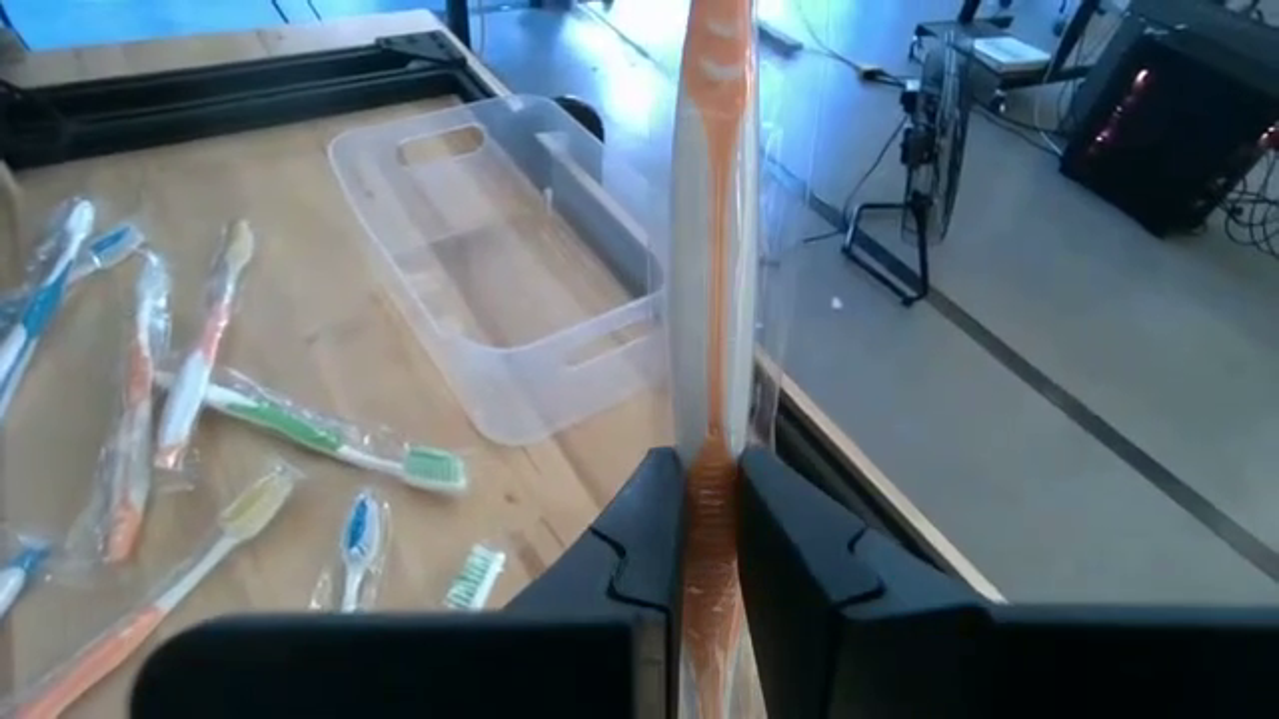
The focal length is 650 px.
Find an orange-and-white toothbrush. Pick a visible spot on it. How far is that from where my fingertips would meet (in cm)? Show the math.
Where the fingertips would meet: at (714, 469), depth ≈ 10.9 cm
Orange-and-white toothbrush: at (716, 106), depth ≈ 9.4 cm
Forward = object depth − fingertip depth = 9.4 − 10.9 = -1.5 cm
Right of the fingertips ≈ -0.1 cm
Down from the fingertips ≈ -5.5 cm
Distance = √(forward² + right² + down²) = √((-1.5)² + (-0.1)² + (-5.5)²) = 5.7 cm
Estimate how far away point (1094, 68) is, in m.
2.46
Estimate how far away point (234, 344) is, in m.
0.35
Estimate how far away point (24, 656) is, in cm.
24.0
